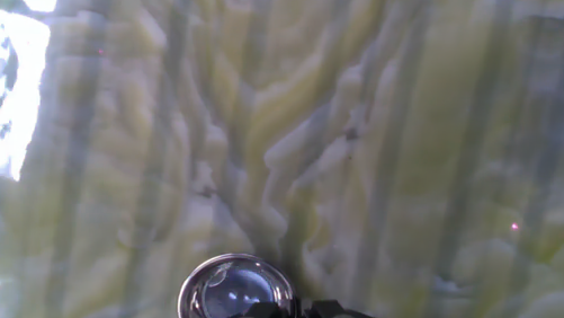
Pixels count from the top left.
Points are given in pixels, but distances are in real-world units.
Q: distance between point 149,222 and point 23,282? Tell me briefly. About 0.075 m, straight-line.
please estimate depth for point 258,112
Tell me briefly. Depth: 0.264 m.
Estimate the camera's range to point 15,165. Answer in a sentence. Its depth is about 0.272 m.
